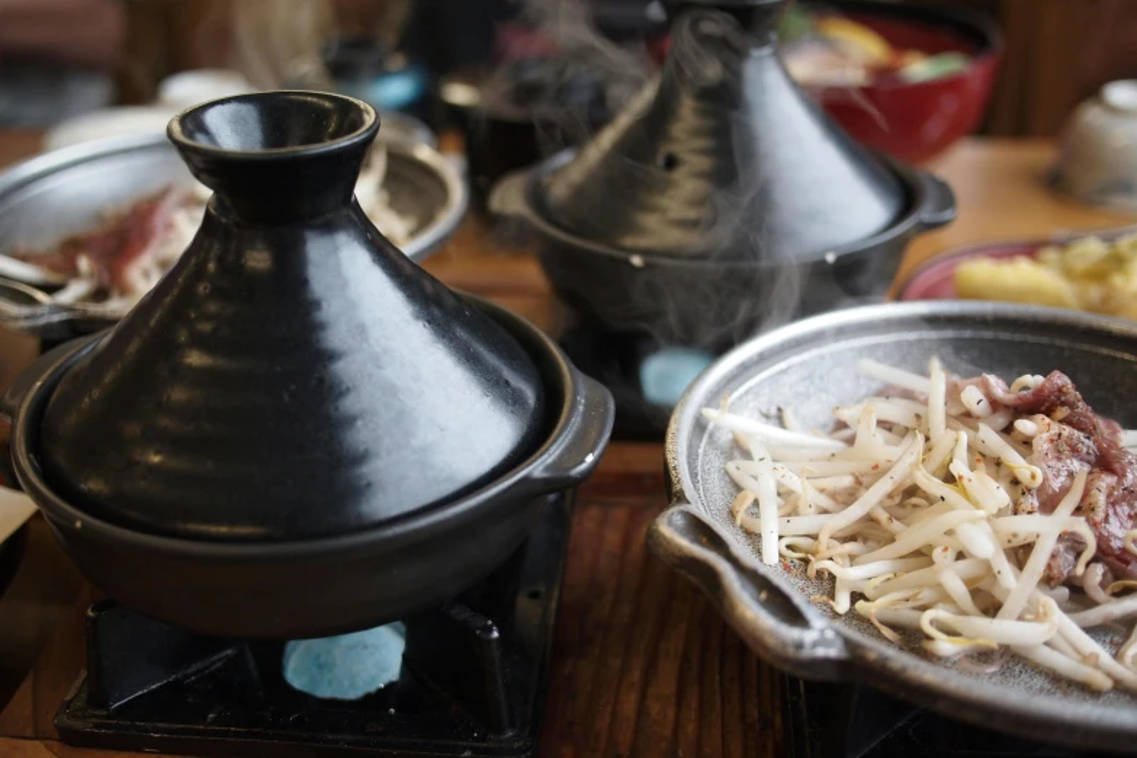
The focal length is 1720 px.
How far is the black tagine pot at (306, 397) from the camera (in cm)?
53.7
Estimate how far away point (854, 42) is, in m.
1.31
